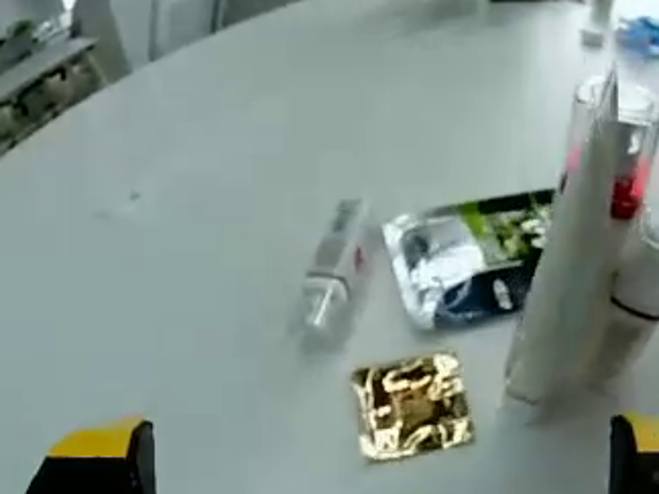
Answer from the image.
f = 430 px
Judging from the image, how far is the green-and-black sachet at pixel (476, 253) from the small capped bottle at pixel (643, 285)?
15.9 centimeters

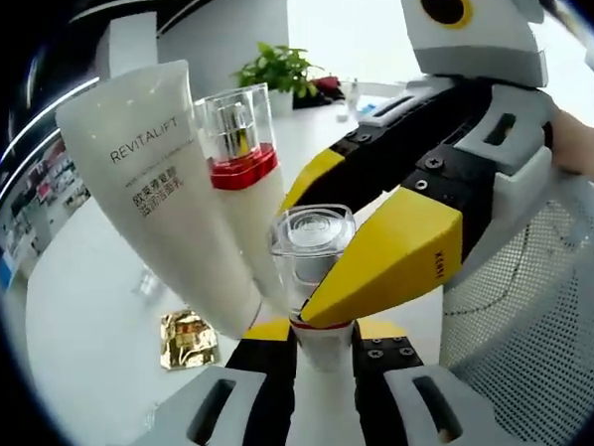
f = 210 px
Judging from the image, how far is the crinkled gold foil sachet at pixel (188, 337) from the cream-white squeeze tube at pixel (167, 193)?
15.4 centimeters

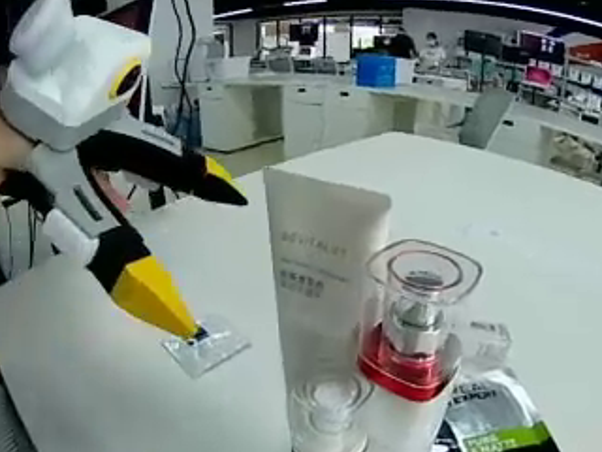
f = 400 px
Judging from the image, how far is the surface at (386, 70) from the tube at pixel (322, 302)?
284.2 centimeters

